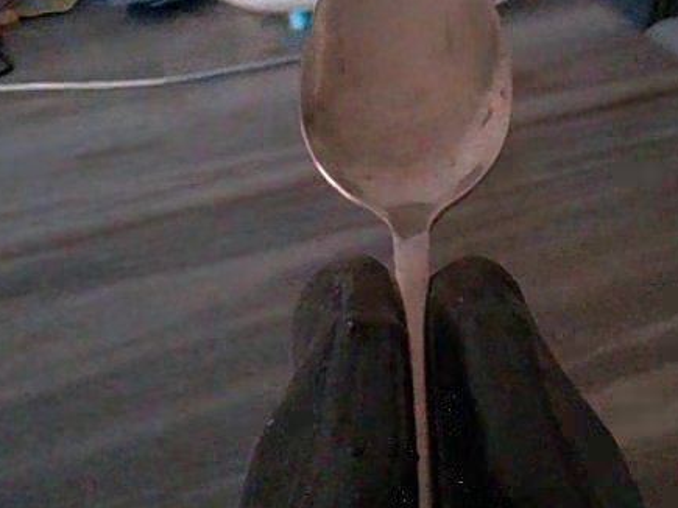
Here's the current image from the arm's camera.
the spoon @ column 406, row 52 distance from lens = 124 mm
closer: the spot at column 619, row 332 or the spot at column 343, row 296 = the spot at column 343, row 296
the spot at column 296, row 463 camera range = 61 mm
depth order the spot at column 231, row 421 vs the spot at column 176, row 35 - farther = the spot at column 176, row 35
